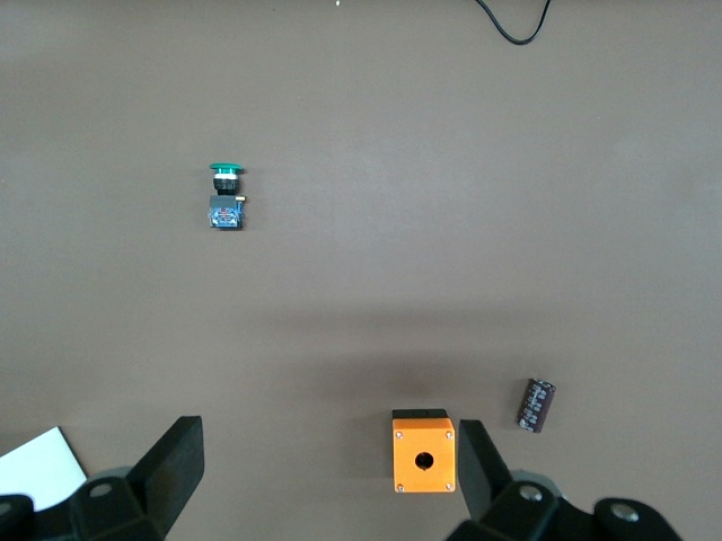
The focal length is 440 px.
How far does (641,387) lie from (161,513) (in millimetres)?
612

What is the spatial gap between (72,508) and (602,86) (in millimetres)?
633

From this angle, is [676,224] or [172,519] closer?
[172,519]

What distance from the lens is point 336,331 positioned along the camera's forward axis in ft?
1.862

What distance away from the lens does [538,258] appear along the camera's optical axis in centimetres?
55.2

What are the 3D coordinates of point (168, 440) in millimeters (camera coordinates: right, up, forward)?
(-59, -51, 131)

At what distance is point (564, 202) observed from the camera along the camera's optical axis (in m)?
0.546

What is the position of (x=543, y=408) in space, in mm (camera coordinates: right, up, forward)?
(222, -169, 538)

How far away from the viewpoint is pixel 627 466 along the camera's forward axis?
1.870 ft

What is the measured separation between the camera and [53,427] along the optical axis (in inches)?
23.17

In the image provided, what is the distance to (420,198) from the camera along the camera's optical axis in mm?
551

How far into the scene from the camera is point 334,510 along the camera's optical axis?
0.587 meters

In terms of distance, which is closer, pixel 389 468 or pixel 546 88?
pixel 546 88

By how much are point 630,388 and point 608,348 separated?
0.198 ft

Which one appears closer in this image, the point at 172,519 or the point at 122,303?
the point at 172,519

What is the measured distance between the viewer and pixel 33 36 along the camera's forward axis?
550 millimetres

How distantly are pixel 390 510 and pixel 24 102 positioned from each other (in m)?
0.719
